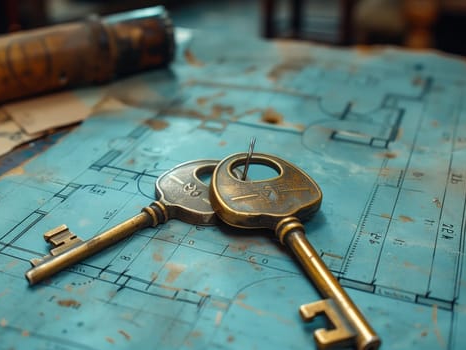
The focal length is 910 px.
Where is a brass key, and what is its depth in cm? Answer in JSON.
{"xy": [167, 206], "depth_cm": 27.2}
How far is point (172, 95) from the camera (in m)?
0.367
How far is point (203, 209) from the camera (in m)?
0.271
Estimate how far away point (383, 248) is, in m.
0.262
